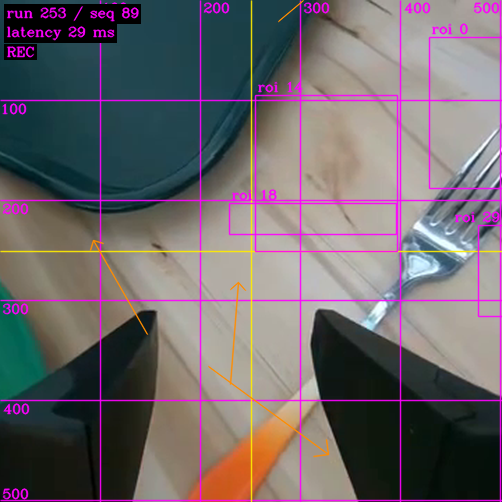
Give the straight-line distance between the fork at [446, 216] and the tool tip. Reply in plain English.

5.9 inches, roughly.

